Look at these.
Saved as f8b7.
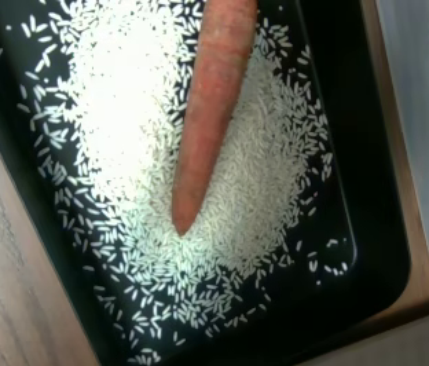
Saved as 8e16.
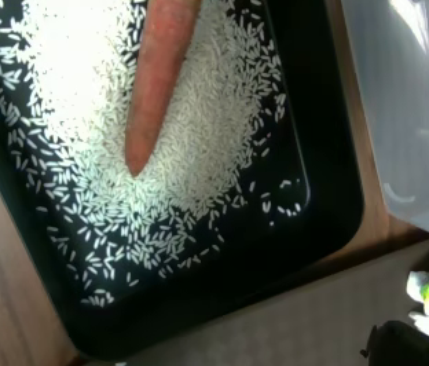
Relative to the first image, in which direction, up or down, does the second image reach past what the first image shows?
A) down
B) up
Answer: A) down
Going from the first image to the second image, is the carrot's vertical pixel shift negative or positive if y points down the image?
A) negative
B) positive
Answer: A) negative
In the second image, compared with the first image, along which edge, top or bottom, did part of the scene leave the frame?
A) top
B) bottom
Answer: A) top
